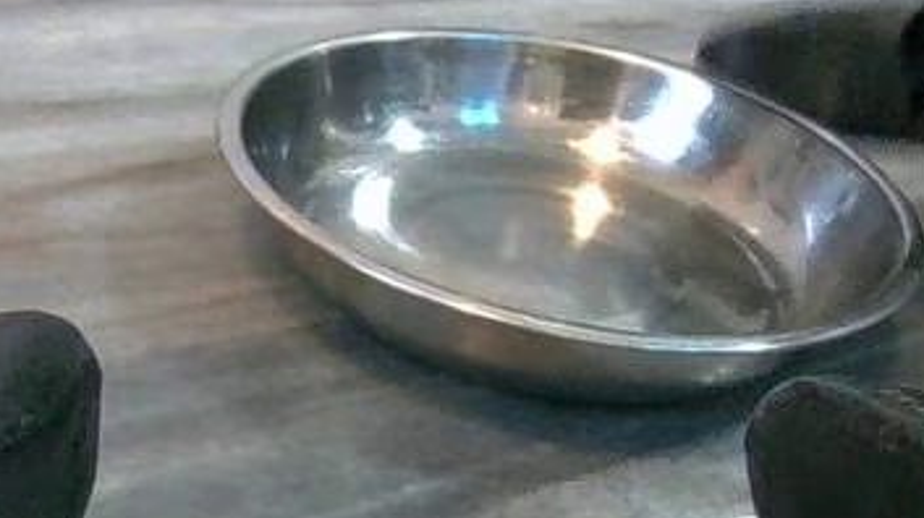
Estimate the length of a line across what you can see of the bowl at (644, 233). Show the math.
Physical span ≈ 13.9 cm
Edge pixels: (224, 150), (915, 288)
Span in the image = sqrt((915 - 224)^2 + (288 - 150)^2) = 705 px
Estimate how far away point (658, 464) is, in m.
0.196
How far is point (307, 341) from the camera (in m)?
0.216
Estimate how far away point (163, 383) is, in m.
0.200
